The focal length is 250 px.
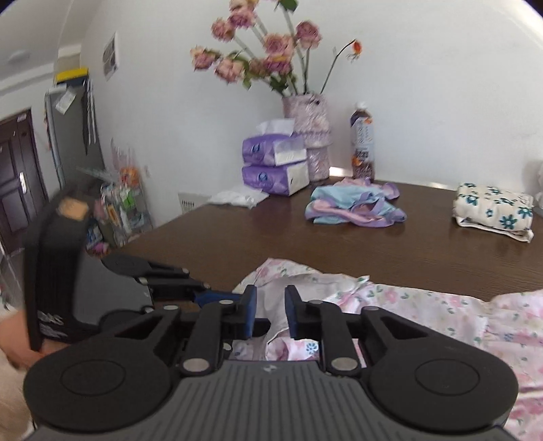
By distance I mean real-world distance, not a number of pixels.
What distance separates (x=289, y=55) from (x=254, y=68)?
4.77 inches

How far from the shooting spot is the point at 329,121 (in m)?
0.670

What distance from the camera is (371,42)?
19.44 inches

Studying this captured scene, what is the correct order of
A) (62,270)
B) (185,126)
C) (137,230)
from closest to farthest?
(62,270) < (185,126) < (137,230)

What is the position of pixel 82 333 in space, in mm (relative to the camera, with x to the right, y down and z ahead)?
(-110, 61, 108)

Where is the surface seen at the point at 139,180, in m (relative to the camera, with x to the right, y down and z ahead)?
(-0.972, -0.363, 1.674)

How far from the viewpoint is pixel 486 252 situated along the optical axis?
0.279 metres

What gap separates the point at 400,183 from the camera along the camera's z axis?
0.597 meters

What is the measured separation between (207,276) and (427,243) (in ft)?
1.074

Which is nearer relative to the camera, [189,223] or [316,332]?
[316,332]

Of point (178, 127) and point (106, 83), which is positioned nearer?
point (178, 127)

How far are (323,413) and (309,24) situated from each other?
0.651 meters

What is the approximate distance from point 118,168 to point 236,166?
132.3 cm

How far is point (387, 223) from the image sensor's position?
1.304ft

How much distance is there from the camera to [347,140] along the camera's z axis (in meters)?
0.664

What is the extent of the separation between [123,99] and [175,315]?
6.511 feet

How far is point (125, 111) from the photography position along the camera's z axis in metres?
1.481

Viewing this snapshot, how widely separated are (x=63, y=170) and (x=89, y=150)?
1.152ft

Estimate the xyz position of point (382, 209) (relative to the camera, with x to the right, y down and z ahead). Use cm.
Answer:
(19.3, -3.4, 40.8)

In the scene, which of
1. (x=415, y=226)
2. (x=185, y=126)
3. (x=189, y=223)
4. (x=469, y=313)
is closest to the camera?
(x=469, y=313)

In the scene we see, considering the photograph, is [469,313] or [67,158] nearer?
[469,313]

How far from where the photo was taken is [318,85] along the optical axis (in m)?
0.637

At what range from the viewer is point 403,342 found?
2.38 inches
